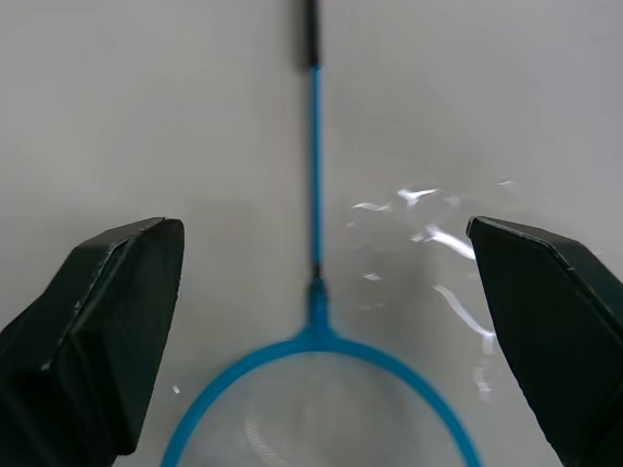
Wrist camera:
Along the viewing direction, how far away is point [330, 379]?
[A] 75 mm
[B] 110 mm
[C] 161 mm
B
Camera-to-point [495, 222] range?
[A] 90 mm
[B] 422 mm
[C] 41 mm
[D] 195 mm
A
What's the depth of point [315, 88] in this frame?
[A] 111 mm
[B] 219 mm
A
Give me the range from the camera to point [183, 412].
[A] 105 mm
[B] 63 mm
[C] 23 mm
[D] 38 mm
A
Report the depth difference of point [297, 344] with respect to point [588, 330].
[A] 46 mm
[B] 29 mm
A
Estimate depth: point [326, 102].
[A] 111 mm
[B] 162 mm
A
